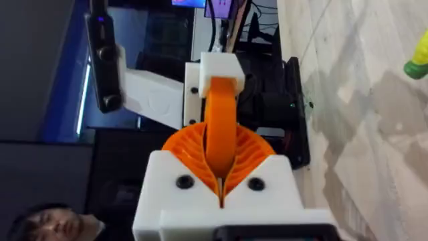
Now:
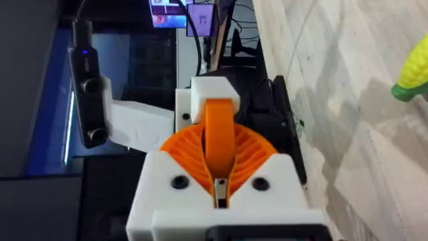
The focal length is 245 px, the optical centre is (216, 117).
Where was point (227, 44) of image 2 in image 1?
[245, 29]
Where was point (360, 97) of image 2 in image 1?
[373, 81]
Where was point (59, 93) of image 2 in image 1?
[75, 66]
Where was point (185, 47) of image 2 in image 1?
[202, 29]
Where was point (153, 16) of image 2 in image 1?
out of view
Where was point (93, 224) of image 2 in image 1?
[100, 191]
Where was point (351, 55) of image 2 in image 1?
[369, 36]
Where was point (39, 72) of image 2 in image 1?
[57, 43]
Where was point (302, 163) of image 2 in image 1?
[307, 144]
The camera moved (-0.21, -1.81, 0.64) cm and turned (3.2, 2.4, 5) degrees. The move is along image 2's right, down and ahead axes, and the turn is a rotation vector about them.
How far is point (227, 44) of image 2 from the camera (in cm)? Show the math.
Match in image 1: (245, 29)
Lens distortion: small
Corrected for the turn = (245, 29) rotated by (-3.2, -2.4, -5) degrees = (227, 43)
Shift in y = 43 - 44 = -1 px, too small to triangulate
Depth by eye ≈ 229.8 cm
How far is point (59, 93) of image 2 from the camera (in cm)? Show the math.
Match in image 1: (75, 66)
Lens distortion: small
Corrected for the turn = (75, 66) rotated by (-3.2, -2.4, -5) degrees = (59, 92)
Shift in y = 92 - 93 = -1 px, too small to triangulate
Depth by eye ≈ 229.2 cm
